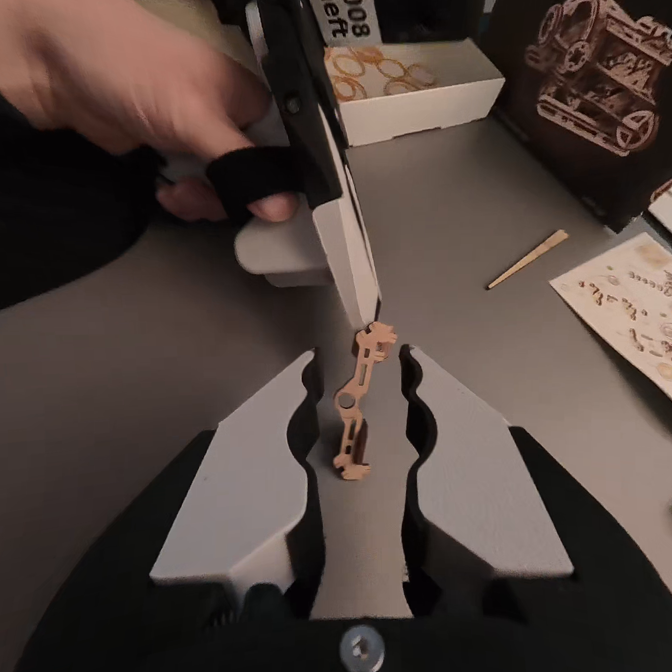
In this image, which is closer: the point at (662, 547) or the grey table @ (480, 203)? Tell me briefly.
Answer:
The point at (662, 547) is closer.
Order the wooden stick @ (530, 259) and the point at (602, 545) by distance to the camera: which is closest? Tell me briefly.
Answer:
Going with the point at (602, 545).
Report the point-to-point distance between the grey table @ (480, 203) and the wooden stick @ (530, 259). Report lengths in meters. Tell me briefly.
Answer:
Approximately 0.062 m.
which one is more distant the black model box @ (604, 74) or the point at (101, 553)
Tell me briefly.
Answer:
The black model box @ (604, 74), by depth.
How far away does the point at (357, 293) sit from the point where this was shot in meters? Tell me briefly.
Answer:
Roughly 0.175 m from the viewpoint.
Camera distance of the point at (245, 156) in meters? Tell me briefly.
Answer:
0.176 m.
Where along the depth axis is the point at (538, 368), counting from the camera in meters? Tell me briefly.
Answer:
0.236 m or so.
